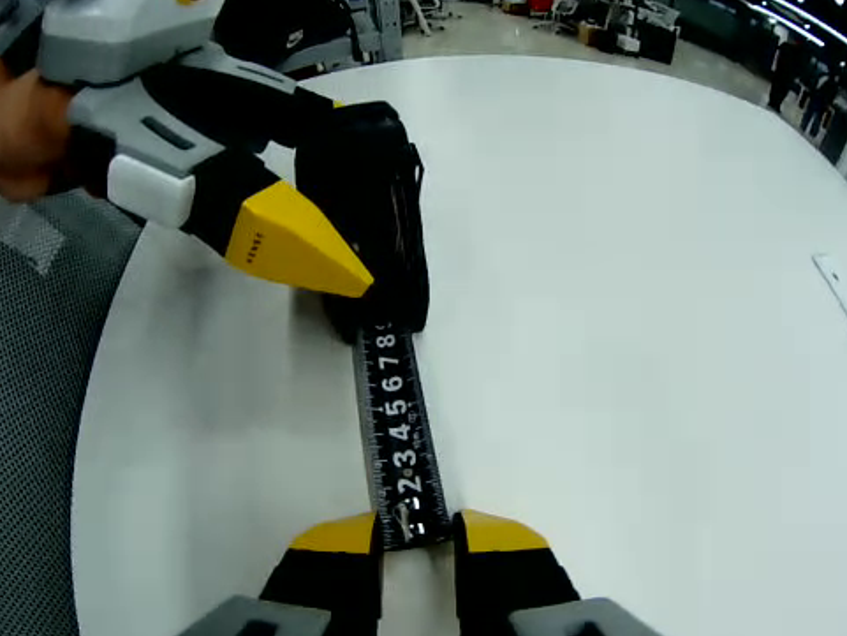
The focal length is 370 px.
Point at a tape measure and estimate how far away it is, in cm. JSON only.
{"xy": [412, 511], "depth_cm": 11.2}
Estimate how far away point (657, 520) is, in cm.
11.4
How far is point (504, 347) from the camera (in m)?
0.161
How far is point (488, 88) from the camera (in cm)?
33.0
